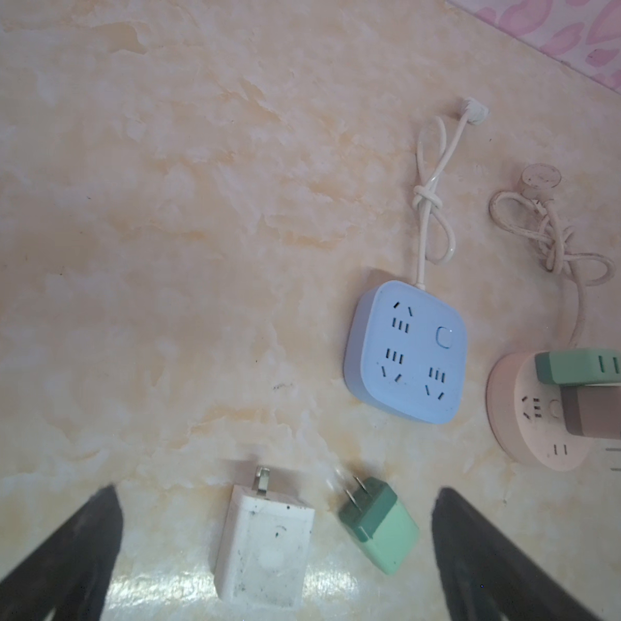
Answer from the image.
If the picture were flipped upside down, would the brown adapter be below the green plug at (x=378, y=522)?

yes

Suppose a hand presses on the camera-view left side of the brown adapter and shoves it sideways; will the brown adapter go away from the gripper or toward the gripper?

away from the gripper

When the gripper slides sideways to push the green plug, which side of the gripper leads, left or right, from the camera's view?

right

If the green plug is pushed straight away from the brown adapter, which way does the green plug slide in the image, right or left?

left

